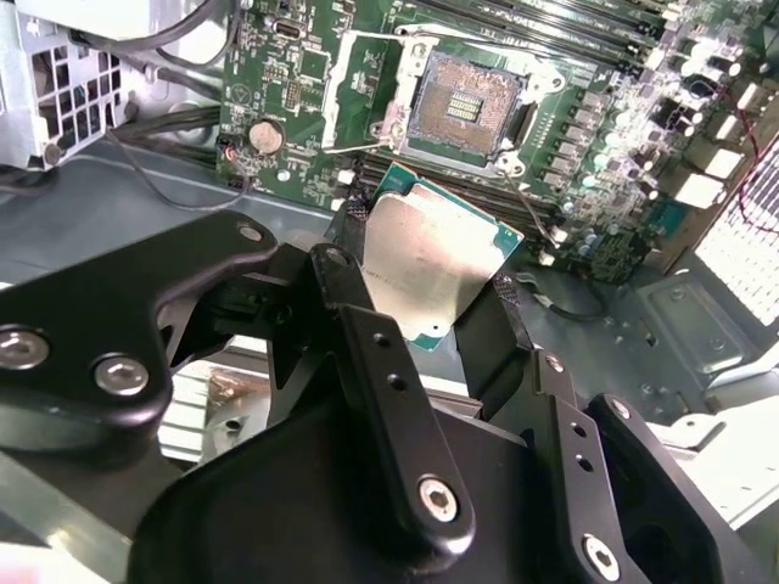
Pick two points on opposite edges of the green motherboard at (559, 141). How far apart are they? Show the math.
Actual size ≈ 31.3 cm
Edge pixels: (219, 141), (743, 141)
Apparent size = 743 − 219 = 524 px
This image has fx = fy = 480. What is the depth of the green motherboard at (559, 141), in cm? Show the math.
Depth = focal length × actual size ÷ apparent size = 480 × 31.3 ÷ 524 = 28.7 cm
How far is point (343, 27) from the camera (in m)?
0.27
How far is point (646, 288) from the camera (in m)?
0.30
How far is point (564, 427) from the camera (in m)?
0.09
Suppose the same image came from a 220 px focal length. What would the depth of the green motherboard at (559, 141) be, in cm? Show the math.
Depth = focal length × actual size ÷ apparent size = 220 × 31.3 ÷ 524 = 13.1 cm
